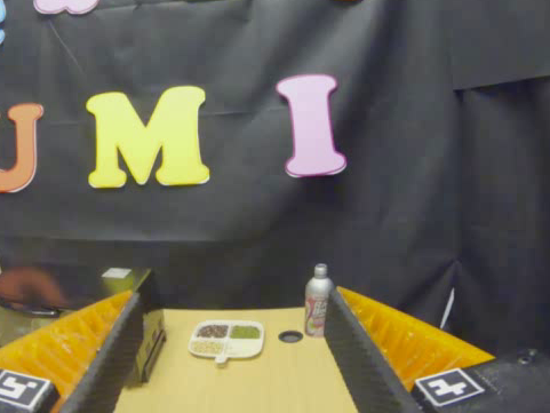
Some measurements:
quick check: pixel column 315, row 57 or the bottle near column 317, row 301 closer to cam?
bottle near column 317, row 301
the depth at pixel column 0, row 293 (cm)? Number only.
54.9
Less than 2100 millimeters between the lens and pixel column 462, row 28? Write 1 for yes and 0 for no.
1
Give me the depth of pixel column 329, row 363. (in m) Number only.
0.664
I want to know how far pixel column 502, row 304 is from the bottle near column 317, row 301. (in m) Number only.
0.507
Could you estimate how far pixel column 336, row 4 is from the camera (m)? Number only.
0.960
